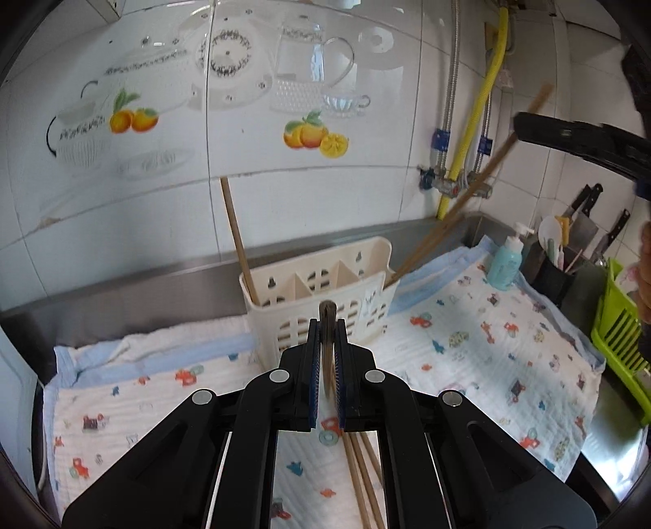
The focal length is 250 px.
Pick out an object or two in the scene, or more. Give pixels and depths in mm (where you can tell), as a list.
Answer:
- soap bottle [507, 261]: 460 mm
- cloth [488, 346]: 351 mm
- green dish rack [619, 322]
- utensil holder [317, 285]: 317 mm
- steel counter [122, 293]: 260 mm

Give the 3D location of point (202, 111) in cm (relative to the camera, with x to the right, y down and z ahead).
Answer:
(-14.8, -17.8, 22.8)

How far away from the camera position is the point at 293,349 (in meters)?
0.099

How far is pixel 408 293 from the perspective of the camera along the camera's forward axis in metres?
0.466

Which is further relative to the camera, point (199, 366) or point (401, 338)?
point (401, 338)

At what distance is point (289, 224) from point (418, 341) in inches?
10.64

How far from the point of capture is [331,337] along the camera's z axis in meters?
0.124

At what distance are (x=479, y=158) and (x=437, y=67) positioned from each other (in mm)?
215

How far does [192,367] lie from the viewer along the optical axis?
292mm

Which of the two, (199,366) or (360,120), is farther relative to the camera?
(360,120)

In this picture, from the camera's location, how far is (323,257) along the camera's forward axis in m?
0.303

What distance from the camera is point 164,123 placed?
212 mm

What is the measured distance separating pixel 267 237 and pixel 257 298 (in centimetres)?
13.8

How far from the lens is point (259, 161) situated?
0.977 feet

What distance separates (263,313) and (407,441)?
18.4 cm

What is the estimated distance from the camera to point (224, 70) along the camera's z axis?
21.1 centimetres

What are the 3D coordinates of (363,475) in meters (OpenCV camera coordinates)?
(0.038, 0.227, 0.195)

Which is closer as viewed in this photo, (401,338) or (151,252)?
(151,252)
